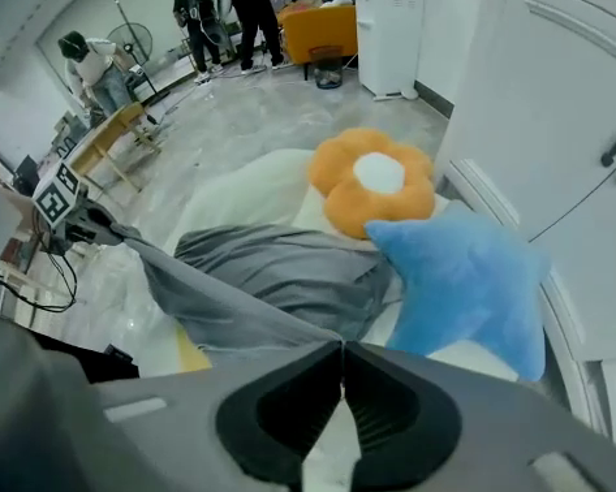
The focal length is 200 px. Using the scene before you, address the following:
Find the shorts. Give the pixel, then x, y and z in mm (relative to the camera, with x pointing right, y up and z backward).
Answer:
(272, 263), at (-64, -32, -359)

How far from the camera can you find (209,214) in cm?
47.4

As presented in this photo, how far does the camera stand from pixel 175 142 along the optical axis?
129.4cm

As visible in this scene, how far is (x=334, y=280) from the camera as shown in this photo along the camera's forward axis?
328 mm

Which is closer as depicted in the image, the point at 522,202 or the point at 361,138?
the point at 522,202

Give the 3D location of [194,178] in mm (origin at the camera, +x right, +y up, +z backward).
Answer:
(-608, 351, -980)

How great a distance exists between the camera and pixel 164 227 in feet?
2.869

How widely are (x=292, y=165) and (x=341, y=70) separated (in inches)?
49.72

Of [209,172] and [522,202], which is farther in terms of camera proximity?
[209,172]

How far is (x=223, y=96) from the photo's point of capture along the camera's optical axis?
150.5cm

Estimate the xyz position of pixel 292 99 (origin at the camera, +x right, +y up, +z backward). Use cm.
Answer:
(-13.6, 98.5, -117.0)

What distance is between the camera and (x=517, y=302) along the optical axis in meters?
0.153

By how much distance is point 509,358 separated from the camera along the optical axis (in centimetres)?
15.6

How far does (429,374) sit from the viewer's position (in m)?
0.061

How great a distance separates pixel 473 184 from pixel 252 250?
52.6 centimetres

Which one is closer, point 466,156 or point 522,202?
point 522,202

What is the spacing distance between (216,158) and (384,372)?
1.216m

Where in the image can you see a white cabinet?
(603, 147)

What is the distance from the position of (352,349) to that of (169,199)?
1193mm
